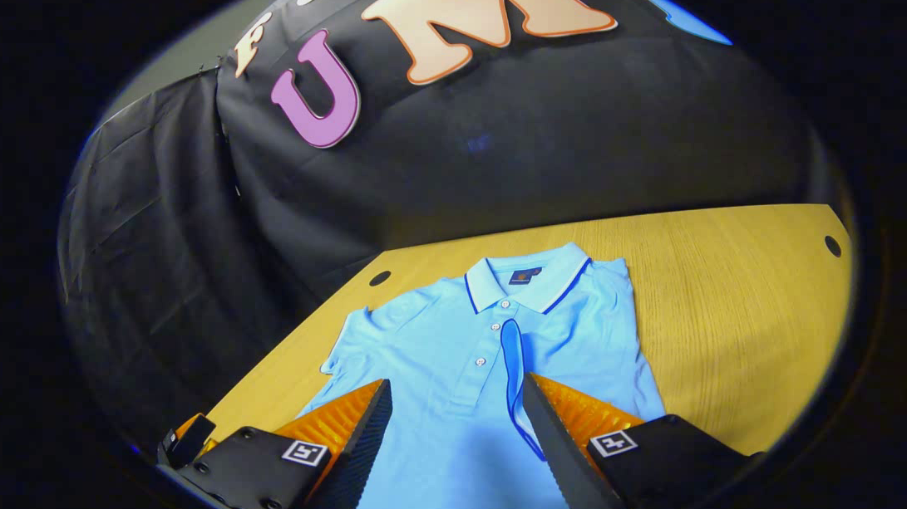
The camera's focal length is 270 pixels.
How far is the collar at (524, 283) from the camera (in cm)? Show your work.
True span ≈ 14.8 cm
Opposite edges: (467, 294), (579, 274)
Span in pixels = √((579 - 467)² + (294 - 274)²) = 114 px
Distance = focal length · true span / span in pixels = 270 · 14.8 / 114 = 35.1 cm
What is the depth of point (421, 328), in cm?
34.4
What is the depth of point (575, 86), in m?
0.25
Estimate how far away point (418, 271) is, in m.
0.50
